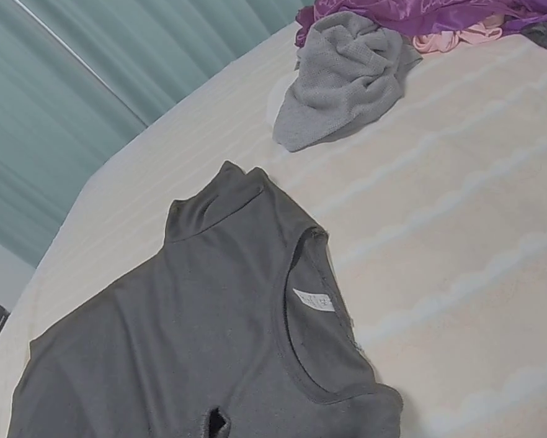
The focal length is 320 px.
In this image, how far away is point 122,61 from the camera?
1446mm

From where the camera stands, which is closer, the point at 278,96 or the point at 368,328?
the point at 368,328

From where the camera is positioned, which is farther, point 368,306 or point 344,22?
point 344,22

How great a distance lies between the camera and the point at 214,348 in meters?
0.277

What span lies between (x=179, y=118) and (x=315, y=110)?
0.770 m

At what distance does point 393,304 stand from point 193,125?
2.602 feet

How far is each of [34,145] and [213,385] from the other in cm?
203.0

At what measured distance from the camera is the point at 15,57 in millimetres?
1307

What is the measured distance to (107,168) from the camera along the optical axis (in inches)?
52.33

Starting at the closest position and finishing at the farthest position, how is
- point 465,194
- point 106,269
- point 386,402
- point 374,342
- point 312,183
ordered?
point 386,402
point 374,342
point 465,194
point 312,183
point 106,269

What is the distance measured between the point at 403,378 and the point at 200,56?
1.631 m

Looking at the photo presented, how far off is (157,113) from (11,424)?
1.570 metres

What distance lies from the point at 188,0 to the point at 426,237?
1551mm

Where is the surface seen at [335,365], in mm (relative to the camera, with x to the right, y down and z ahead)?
(46, 98, 210)

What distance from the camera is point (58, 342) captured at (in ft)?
1.469

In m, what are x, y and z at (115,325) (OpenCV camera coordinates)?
(-0.216, 0.142, 0.391)

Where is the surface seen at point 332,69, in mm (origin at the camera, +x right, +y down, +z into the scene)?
(79, -190, 413)

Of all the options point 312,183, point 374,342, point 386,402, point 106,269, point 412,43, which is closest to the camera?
point 386,402

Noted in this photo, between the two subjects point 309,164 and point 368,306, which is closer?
point 368,306

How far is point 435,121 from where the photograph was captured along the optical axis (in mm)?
347

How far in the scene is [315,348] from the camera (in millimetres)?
225

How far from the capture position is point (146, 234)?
550 millimetres

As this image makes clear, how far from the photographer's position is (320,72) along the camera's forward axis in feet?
1.387
